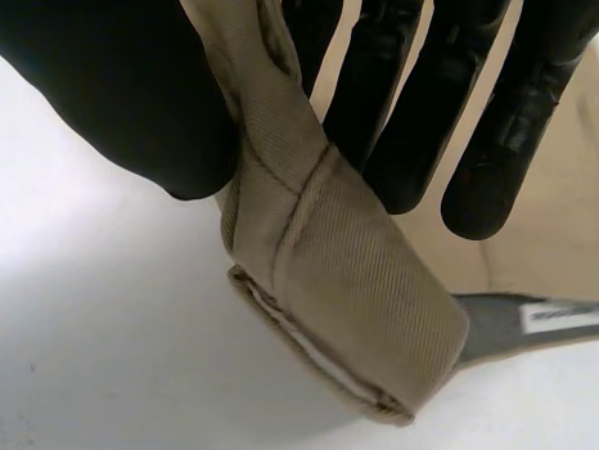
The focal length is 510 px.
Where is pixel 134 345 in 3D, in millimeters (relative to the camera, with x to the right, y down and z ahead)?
(-68, 50, 212)

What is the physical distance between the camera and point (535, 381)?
11.38 inches

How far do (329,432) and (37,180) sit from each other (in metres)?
0.17

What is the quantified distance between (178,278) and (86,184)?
0.06 m

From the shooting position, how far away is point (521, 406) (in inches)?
10.98

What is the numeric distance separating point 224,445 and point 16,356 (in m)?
0.09

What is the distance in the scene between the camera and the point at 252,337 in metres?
0.23

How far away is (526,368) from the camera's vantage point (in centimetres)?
29.0

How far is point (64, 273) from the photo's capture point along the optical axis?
210mm

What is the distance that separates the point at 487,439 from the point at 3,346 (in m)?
0.23

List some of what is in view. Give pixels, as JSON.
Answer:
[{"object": "shorts", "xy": [350, 280]}]

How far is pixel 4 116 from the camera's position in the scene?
8.70 inches

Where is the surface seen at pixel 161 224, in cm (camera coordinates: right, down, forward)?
(-6.2, 0.0, 23.1)

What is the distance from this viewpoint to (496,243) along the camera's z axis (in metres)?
0.30

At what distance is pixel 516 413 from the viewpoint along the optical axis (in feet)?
0.91
